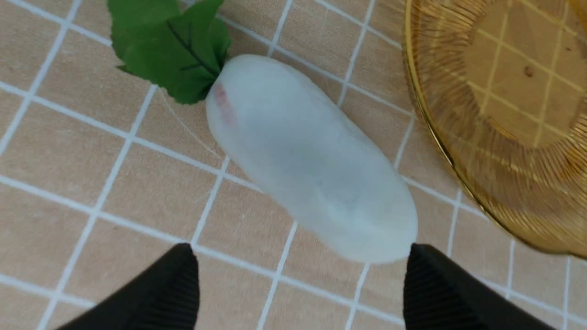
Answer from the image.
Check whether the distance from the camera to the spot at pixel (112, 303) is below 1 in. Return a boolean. false
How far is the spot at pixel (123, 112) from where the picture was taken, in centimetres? 20.6 cm
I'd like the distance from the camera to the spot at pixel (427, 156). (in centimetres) 25.8 cm
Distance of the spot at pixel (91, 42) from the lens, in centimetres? 20.5 cm
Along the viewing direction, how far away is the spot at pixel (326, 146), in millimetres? 186 mm
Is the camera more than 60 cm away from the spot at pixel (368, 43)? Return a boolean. false
